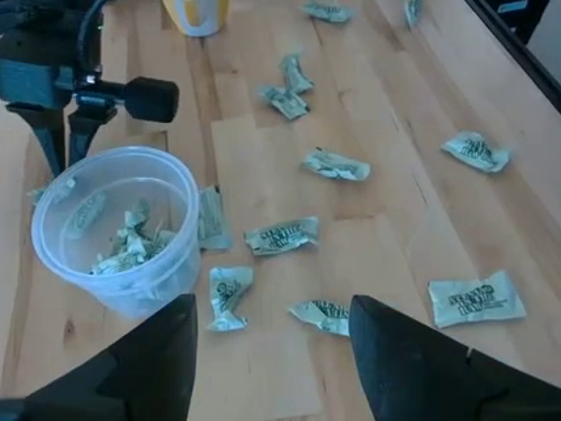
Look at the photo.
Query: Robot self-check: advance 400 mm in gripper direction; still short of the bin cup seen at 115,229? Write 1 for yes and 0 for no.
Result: 0
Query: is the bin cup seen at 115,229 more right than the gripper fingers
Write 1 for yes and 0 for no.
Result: 0
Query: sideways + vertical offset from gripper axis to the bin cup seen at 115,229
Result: 105 mm to the left; 49 mm down
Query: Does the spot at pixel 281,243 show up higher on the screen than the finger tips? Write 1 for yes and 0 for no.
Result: 1
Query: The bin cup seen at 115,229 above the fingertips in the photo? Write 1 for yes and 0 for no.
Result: 1
